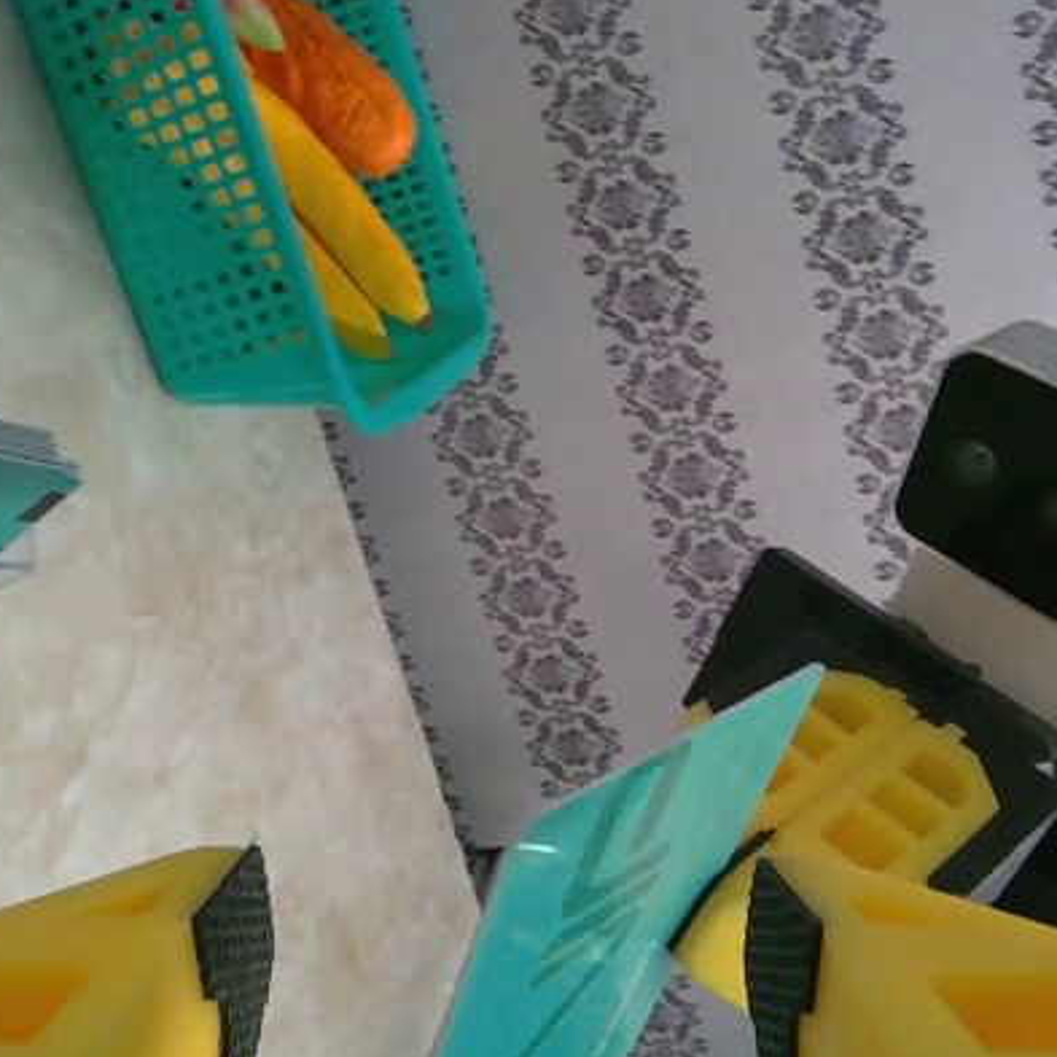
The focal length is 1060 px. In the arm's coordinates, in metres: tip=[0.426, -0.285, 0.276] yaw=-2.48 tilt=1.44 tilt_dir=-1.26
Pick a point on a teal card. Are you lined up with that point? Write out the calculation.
Teal card: at (606, 926)
Where the gripper would land if it went straight down: left of the image
Offset right in the image ≈ 0.038 m
Offset up in the image ≈ 0.012 m
Image right, in the arm's axes = (cos(yaw), sin(yaw)) = (cos(-2.48), sin(-2.48)) = (-0.789, -0.614)
Image up, in the arm's axes = (-sin(yaw), cos(yaw)) = (0.614, -0.789)
Move = offset right × image right + offset up × image up = 0.038 × (-0.789, -0.614) + 0.012 × (0.614, -0.789) = (-0.023, -0.033) m
Target = tip + move = (0.426, -0.285) + (-0.023, -0.033) = (0.403, -0.318) m
Distance to move = √((-0.023)² + (-0.033)²) = 0.040 m
Lined up (within 0.02 m)? 0.040 ≥ 0.02, so no
